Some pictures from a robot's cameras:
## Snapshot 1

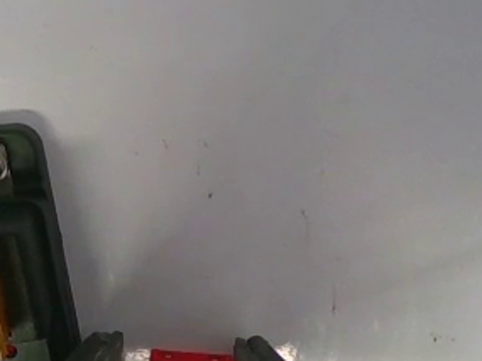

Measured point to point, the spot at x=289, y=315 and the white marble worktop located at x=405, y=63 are 5.7 cm apart.
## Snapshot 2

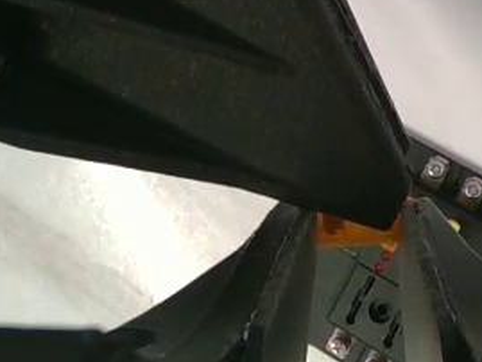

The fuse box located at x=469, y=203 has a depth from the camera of 24.6 cm.
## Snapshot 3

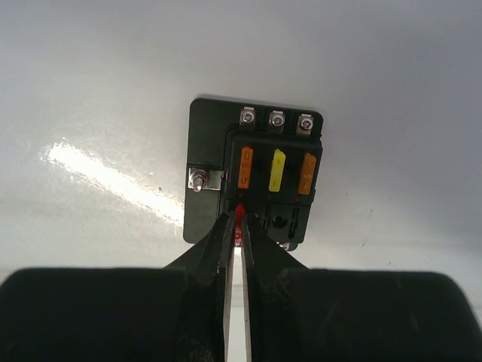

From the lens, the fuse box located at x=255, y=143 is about 14.6 cm away.
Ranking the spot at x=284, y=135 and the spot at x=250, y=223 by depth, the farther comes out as the spot at x=284, y=135.
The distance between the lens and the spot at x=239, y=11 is 14.1 cm.
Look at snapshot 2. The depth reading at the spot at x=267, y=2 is 11.3 cm.
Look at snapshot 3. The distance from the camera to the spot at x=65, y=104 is 15.6 cm.
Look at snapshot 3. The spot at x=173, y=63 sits 14.9 cm from the camera.
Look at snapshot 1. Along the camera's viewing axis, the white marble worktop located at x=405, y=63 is 13.2 cm out.
